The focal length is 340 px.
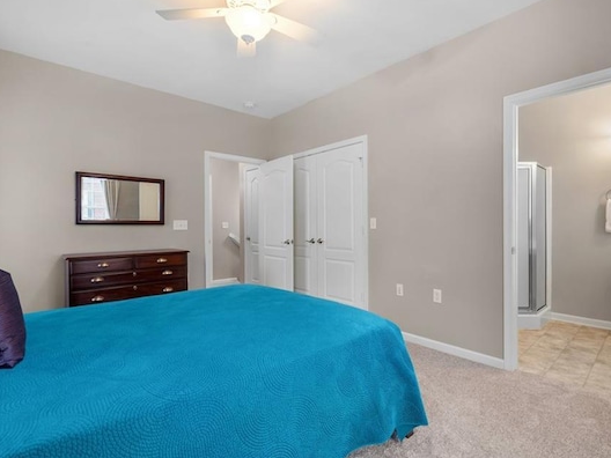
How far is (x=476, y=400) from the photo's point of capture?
6.85 ft

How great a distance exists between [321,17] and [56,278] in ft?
10.9

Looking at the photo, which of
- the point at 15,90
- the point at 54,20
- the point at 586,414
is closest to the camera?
the point at 586,414

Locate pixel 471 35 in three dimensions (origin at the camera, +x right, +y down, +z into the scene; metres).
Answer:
(1.37, -1.60, 2.70)

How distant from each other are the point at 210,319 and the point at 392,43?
2.70 meters

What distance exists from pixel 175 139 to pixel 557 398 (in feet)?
14.0

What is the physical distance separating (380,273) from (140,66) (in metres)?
3.16

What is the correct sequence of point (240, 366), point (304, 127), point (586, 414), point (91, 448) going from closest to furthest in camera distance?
point (91, 448) → point (240, 366) → point (586, 414) → point (304, 127)

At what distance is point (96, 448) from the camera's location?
33.3 inches

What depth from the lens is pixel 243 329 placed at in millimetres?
1543

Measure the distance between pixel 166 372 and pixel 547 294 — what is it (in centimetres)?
437

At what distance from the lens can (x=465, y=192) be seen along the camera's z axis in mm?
2765

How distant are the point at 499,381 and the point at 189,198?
143 inches

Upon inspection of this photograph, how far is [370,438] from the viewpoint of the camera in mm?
1480

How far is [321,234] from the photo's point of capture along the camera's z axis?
4.12 meters

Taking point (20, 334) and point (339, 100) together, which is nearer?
point (20, 334)

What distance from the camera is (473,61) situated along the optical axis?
2.70 m

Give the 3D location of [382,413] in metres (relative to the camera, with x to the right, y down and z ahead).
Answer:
(0.35, 0.83, 1.51)

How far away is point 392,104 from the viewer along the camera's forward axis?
3.31m

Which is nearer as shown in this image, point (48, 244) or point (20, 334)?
point (20, 334)

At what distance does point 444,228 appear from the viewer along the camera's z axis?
2909mm

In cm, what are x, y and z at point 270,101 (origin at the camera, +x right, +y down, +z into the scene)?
(-44, -162, 423)

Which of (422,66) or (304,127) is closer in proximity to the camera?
(422,66)
